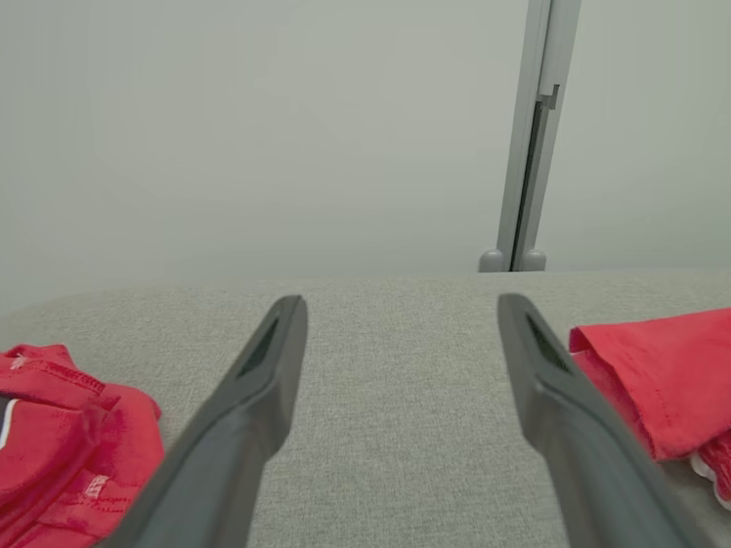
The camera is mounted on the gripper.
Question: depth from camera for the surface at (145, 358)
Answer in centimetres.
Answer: about 34.9 cm

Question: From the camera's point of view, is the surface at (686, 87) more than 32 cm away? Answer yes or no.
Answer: yes

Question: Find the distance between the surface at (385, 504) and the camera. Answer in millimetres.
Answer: about 232 mm

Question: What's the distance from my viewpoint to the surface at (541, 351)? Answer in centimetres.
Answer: about 8.7 cm

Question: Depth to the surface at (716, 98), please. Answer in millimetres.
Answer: about 667 mm

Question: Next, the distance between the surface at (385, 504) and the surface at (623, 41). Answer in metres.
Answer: about 0.695 m

